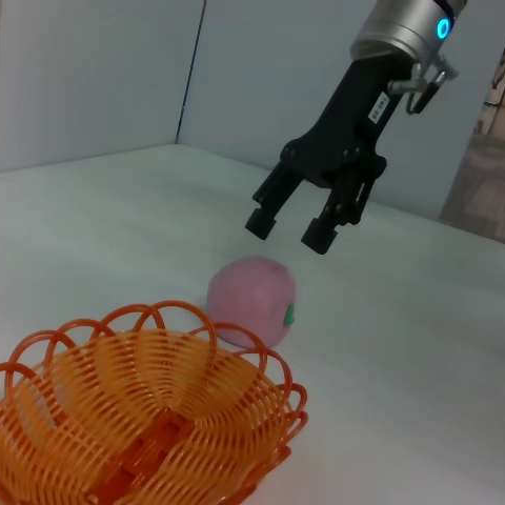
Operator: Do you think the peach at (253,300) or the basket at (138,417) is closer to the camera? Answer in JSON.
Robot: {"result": "basket"}
